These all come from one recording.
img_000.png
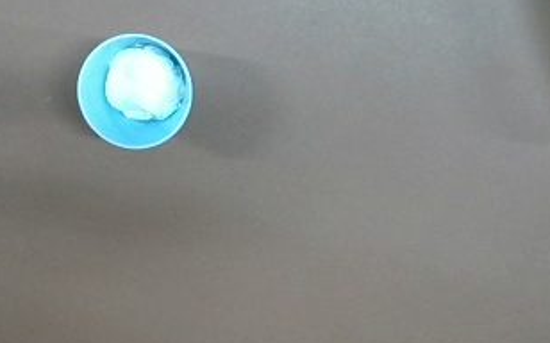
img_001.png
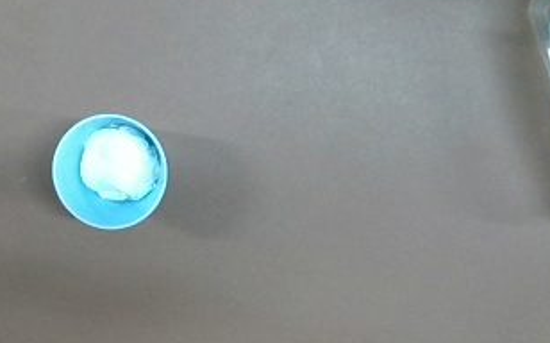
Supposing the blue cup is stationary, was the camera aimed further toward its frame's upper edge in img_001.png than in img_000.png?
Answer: yes
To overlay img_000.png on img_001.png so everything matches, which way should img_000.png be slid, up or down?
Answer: down
